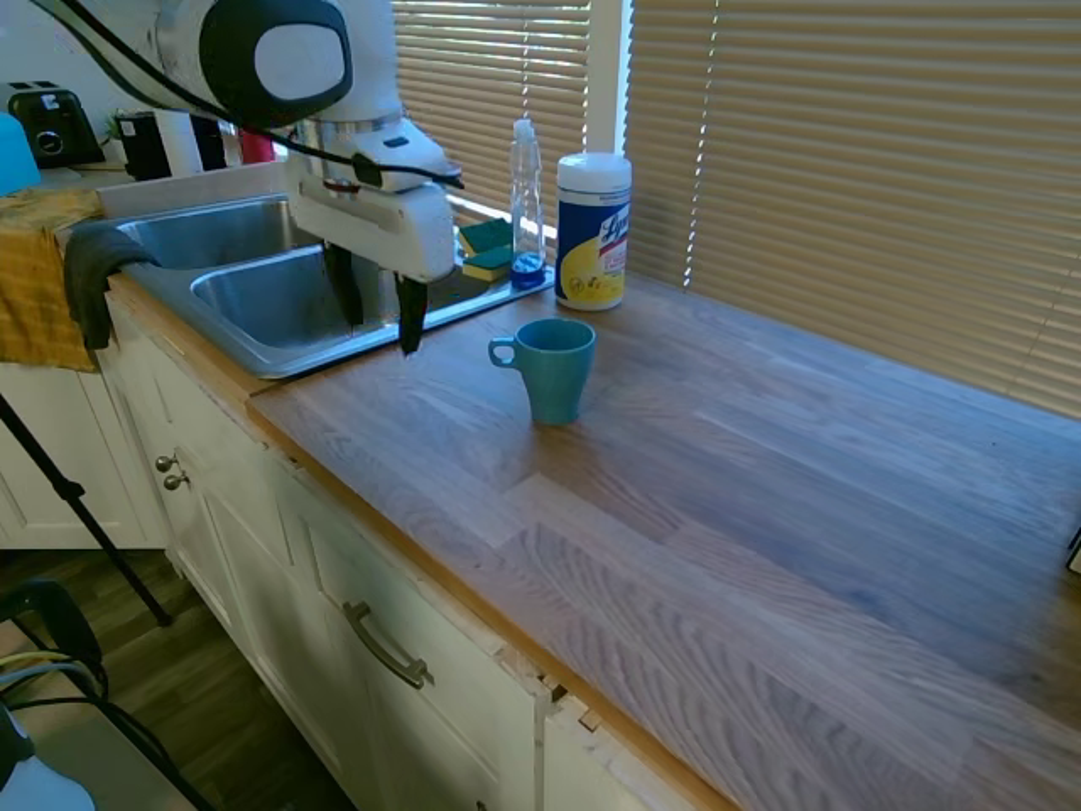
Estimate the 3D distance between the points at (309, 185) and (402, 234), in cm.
13.1
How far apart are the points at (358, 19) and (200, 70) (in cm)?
12.2
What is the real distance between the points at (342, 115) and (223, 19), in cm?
11.5
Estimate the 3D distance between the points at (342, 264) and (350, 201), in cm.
8.5
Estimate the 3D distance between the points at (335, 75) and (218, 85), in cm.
7.8
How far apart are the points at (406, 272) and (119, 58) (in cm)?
24.7
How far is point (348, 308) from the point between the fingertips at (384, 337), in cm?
4.7
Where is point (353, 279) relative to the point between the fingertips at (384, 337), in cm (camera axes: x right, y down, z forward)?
-2.9, -5.7, -0.8
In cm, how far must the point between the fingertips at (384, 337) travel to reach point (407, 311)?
7.9
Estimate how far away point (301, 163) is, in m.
0.602
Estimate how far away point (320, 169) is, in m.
0.543
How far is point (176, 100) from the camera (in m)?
0.468
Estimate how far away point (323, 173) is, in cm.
54.4
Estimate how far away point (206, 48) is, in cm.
41.0
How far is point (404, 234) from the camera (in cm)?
55.1
